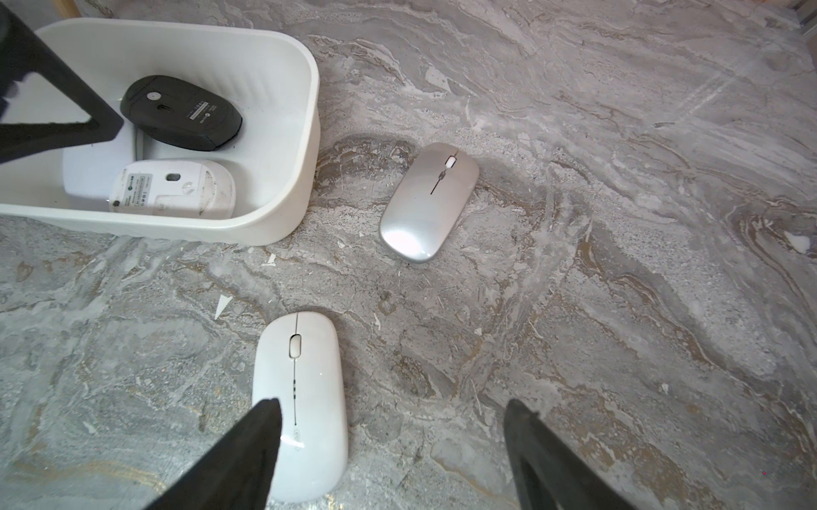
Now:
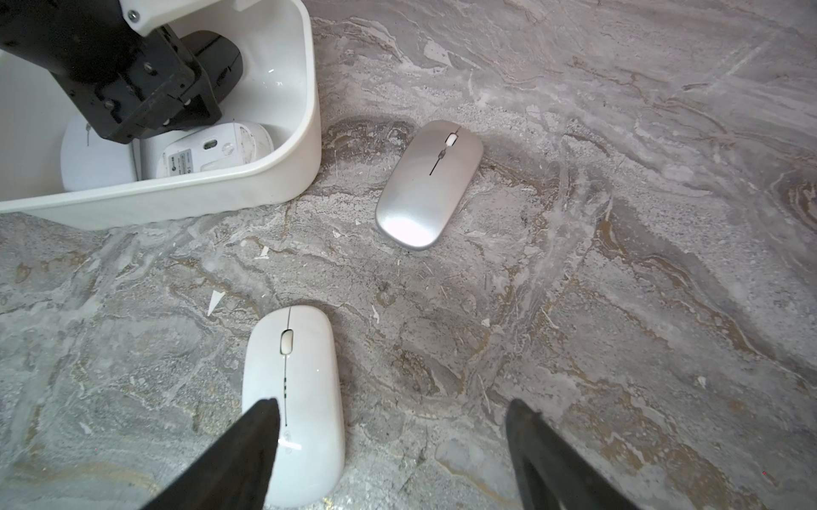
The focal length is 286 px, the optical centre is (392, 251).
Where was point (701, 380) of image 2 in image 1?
[664, 387]
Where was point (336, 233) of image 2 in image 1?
[341, 244]
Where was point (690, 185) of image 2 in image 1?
[659, 213]
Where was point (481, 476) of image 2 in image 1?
[472, 472]
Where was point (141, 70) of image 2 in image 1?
moved
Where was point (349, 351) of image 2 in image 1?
[351, 356]
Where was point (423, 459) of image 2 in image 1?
[419, 457]
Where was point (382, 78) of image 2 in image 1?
[386, 99]
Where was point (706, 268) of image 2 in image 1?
[670, 288]
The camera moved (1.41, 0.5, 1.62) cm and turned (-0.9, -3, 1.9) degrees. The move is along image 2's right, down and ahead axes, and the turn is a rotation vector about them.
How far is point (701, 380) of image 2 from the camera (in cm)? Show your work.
In image 1: (664, 387)
Lens distortion: small, but non-square pixels can throw off triangulation
Depth ~ 19.4 cm
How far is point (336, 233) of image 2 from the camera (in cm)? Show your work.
In image 1: (341, 244)
Lens distortion: small
Without the rotation = (341, 244) rotated by (0.9, 3, -1.9) degrees = (356, 241)
Parallax in x = 356 - 336 = 20 px
Pixels from centre = 356 - 392 = -36 px
Depth = (focal length * move right - pixels from centre * move ahead) / parallax = (286 * 1.41 - (-36) * 1.62) / 20 = (403.26 - (-58.32)) / 20 = 461.58 / 20 = 23.1 cm
